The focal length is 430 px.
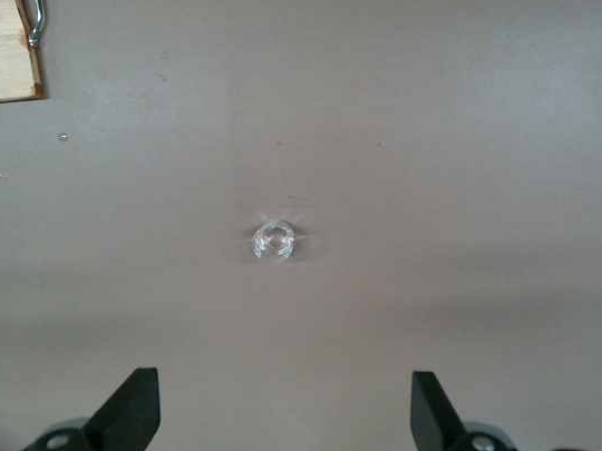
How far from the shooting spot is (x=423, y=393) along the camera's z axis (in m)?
0.132

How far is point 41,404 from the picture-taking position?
2.087 feet

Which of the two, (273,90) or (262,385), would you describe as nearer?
(273,90)

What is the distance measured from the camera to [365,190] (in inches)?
22.38

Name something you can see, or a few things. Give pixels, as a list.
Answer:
- small clear glass [274, 241]

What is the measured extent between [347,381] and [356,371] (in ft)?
0.065

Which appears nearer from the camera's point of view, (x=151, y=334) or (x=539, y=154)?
(x=539, y=154)

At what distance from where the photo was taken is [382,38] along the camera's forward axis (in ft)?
1.759

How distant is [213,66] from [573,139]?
47.7 cm

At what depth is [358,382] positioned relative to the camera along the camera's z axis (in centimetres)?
61.4

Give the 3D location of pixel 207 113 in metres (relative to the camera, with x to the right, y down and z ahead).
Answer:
(-0.119, -0.145, 0.559)

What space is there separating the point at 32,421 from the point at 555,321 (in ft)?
2.513

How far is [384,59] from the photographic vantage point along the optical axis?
54.0 cm

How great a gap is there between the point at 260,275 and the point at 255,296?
31mm

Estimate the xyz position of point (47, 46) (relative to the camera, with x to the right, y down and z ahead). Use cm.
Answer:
(-32.1, -22.7, 55.2)

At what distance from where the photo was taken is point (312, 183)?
1.868ft

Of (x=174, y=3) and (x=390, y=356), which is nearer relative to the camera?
(x=174, y=3)

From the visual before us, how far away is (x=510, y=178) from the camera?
0.559m
